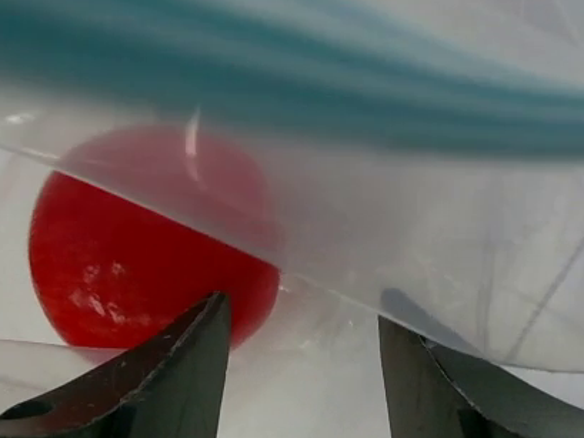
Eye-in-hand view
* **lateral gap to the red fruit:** left: 2.0 inches
